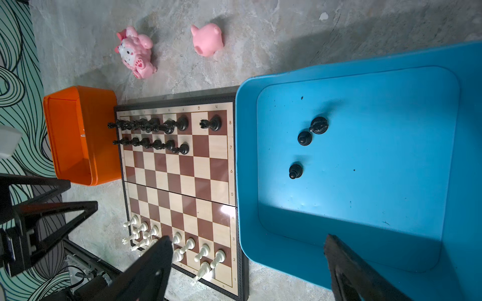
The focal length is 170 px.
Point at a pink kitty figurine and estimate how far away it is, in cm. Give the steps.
Pixel: (134, 47)
Edge pixels: (122, 62), (152, 42)
Size in the image = sqrt((152 - 122)^2 + (62 - 42)^2) = 36 px
True size: about 5.7 cm
Depth = focal length * true size / size in the image = 170 * 5.7 / 36 = 26.9 cm
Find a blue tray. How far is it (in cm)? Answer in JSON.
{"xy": [385, 189], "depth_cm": 17.0}
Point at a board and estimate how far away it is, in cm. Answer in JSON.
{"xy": [179, 189], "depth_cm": 28.2}
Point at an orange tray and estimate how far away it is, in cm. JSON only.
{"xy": [98, 169], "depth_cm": 32.9}
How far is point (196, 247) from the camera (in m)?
0.282
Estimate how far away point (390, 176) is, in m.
0.167
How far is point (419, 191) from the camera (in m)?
0.158
